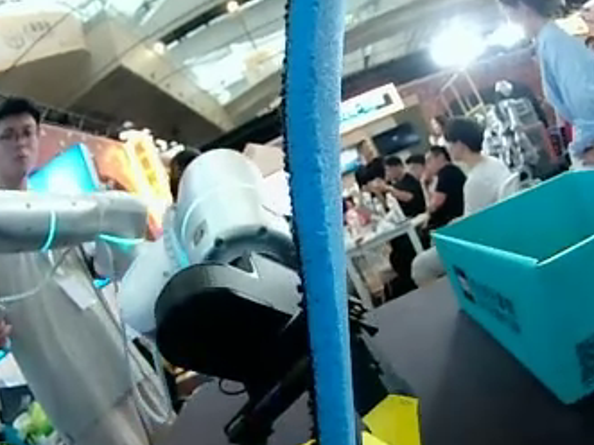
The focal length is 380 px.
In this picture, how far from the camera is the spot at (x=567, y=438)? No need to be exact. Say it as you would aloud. two hundred six millimetres
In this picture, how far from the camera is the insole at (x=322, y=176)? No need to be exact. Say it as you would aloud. fifty-five millimetres
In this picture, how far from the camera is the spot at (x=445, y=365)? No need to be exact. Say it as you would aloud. four hundred thirty-six millimetres
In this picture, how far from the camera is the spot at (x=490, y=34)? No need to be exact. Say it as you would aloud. five thousand six hundred twenty-six millimetres
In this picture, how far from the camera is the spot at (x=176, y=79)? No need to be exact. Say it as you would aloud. six thousand two hundred thirty-two millimetres
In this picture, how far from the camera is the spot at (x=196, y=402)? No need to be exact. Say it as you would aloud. seven hundred eighty-seven millimetres
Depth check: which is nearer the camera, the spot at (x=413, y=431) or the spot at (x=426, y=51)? the spot at (x=413, y=431)
